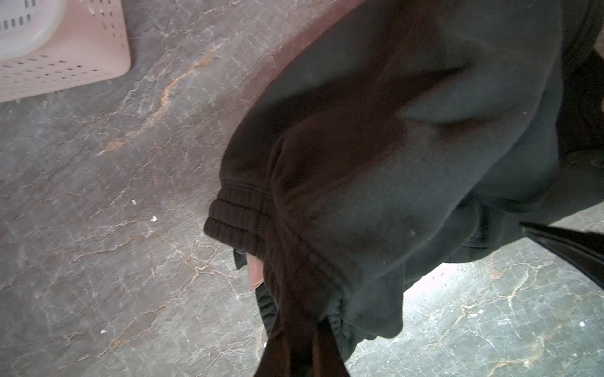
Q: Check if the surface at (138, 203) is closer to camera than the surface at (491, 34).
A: no
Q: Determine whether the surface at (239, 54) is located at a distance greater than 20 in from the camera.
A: no
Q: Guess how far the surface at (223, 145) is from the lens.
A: 9.3 in
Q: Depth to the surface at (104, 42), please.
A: 7.5 in
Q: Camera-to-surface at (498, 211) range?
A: 8.0 in
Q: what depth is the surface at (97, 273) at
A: 9.6 in
